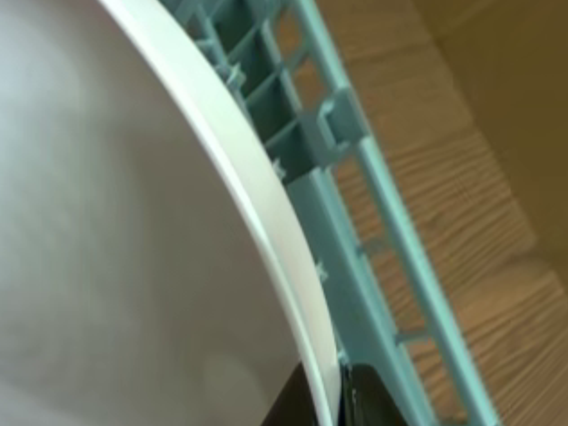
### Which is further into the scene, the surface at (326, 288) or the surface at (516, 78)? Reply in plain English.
Farther: the surface at (516, 78)

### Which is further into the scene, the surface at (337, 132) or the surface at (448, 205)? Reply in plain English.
Farther: the surface at (448, 205)

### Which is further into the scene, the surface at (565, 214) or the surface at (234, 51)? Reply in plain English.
Farther: the surface at (565, 214)

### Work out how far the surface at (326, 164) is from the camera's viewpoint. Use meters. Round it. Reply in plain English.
Maybe 0.33 m.

